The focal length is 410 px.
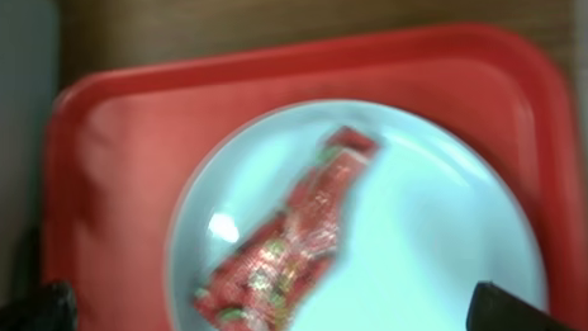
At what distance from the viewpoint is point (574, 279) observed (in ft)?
0.647

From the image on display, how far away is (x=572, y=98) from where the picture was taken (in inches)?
8.14

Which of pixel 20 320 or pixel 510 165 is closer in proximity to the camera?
pixel 20 320

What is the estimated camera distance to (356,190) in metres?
0.226

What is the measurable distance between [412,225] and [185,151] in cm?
14.0

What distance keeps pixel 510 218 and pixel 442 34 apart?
9.5cm

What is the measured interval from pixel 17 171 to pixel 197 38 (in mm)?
142

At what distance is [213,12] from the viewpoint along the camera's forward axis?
0.255 meters

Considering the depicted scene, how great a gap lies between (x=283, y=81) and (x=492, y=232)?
0.135 m

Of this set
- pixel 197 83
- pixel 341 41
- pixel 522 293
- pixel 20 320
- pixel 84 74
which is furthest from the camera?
pixel 84 74

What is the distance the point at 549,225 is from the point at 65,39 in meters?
0.317

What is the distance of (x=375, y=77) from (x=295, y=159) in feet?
0.207

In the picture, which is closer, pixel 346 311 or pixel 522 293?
pixel 522 293

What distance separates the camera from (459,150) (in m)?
0.200

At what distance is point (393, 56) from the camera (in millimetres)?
223

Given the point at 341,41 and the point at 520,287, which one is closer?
the point at 520,287

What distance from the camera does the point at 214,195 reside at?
0.776 ft

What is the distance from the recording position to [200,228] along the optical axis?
239mm

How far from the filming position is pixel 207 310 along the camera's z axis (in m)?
0.235

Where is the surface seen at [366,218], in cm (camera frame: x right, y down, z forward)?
(3.9, 2.8, 22.5)

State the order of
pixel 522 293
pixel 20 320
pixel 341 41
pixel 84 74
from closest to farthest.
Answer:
pixel 20 320
pixel 522 293
pixel 341 41
pixel 84 74

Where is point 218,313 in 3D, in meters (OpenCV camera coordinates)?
(-0.043, 0.084, 0.234)

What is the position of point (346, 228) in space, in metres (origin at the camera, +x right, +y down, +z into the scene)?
(0.028, 0.034, 0.227)
